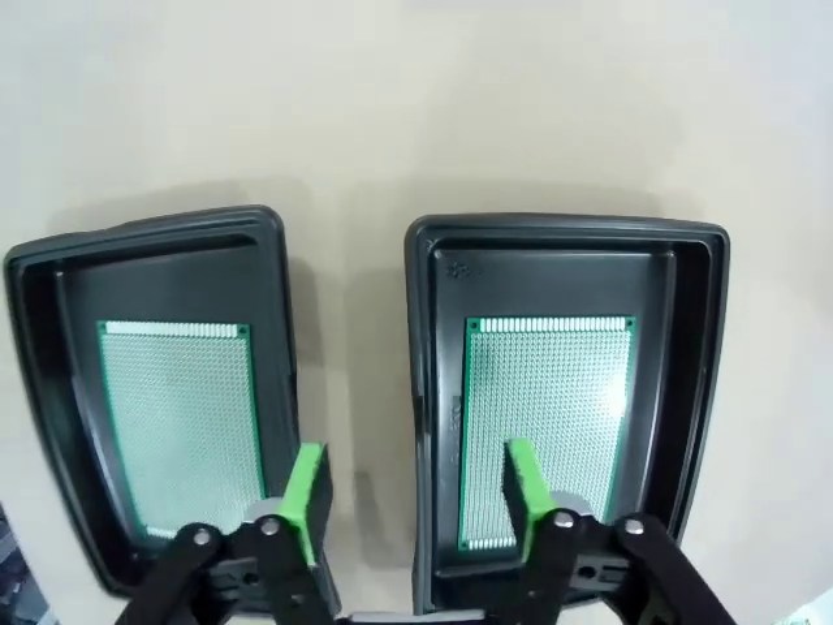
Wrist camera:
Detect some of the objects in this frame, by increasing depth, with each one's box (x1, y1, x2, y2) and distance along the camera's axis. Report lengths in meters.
1. black plastic tray: [5, 206, 299, 596], 0.183 m
2. black plastic tray: [405, 214, 729, 613], 0.194 m
3. green perforated circuit board: [98, 320, 266, 538], 0.197 m
4. green perforated circuit board: [458, 316, 636, 549], 0.203 m

